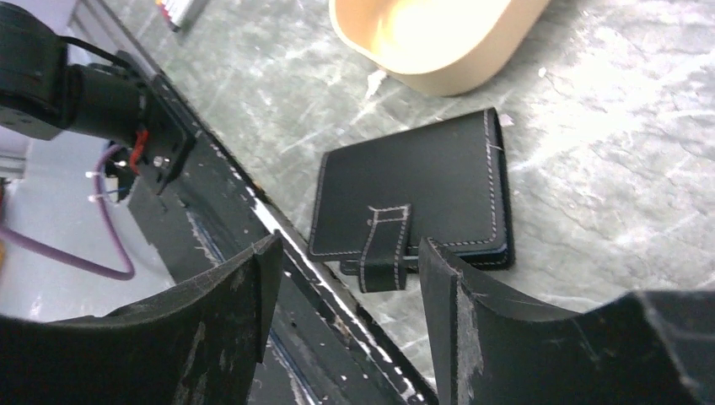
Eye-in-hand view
Is the separation between the tan tray at (440, 42) and the tool tip below 10 in?
Answer: yes
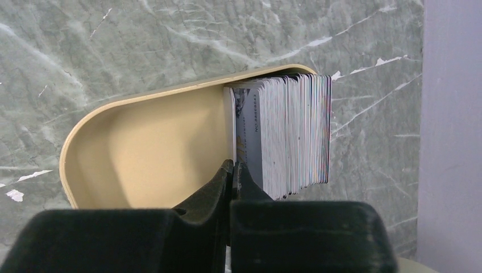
Is the separation between the tan oval tray at (146, 150) and the tool tip below 7 in?
Answer: yes
